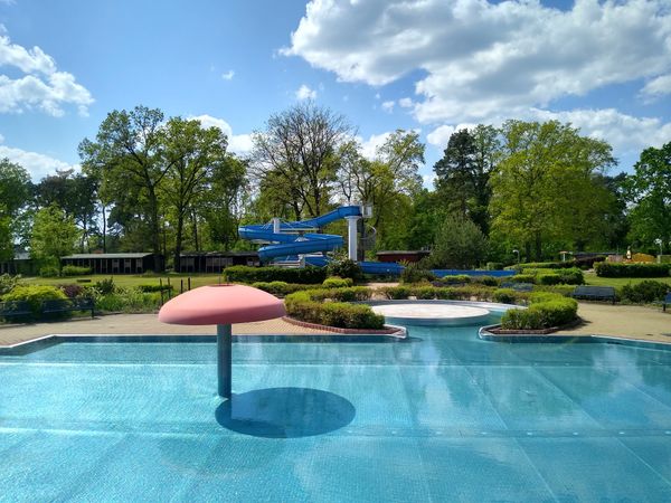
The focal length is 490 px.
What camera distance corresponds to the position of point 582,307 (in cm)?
1889

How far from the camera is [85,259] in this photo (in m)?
53.8

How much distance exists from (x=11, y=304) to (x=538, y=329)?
16.2m

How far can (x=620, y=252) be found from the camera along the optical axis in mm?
62344

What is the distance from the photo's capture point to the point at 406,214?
45.7m

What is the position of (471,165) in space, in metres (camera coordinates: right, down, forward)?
(16.04, -10.10, 57.38)

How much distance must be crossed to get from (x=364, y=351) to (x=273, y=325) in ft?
13.6

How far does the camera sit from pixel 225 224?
182 feet

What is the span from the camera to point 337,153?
1754 inches

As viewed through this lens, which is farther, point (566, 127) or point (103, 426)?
point (566, 127)

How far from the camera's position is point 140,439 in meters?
6.59

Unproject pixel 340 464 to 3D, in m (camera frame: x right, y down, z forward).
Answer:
(0.06, 2.55, 5.81)

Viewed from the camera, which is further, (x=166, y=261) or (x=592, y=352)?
(x=166, y=261)

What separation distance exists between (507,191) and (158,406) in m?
39.1

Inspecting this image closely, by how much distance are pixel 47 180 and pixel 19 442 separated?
7431 centimetres

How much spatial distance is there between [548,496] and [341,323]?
9.21m

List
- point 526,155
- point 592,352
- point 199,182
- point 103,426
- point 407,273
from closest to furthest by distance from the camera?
point 103,426 → point 592,352 → point 407,273 → point 526,155 → point 199,182

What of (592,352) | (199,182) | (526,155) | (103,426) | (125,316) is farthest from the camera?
(199,182)

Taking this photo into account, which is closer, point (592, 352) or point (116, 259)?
point (592, 352)

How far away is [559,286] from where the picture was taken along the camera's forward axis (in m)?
22.5

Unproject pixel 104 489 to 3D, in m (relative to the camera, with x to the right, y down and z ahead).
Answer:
(-2.50, 2.57, 5.25)

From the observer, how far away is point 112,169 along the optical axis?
4753 cm

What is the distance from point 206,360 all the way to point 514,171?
36892mm
